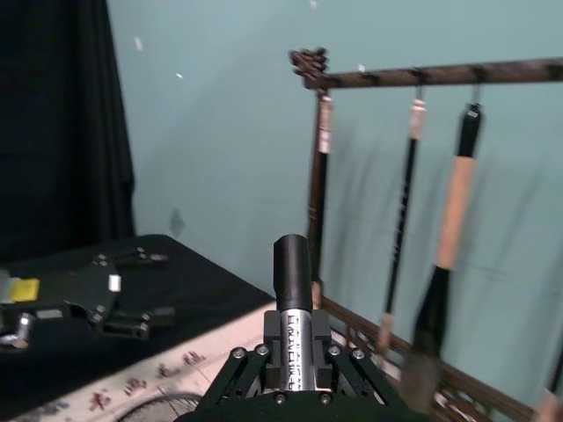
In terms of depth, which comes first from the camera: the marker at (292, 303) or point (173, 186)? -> marker at (292, 303)
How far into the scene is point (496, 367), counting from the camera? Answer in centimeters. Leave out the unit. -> 36.1
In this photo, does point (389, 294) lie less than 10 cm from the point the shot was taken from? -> No.
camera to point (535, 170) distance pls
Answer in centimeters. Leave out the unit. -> 31.1
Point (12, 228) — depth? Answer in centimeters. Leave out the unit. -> 81.3
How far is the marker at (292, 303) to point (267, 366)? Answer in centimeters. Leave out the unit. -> 3.0
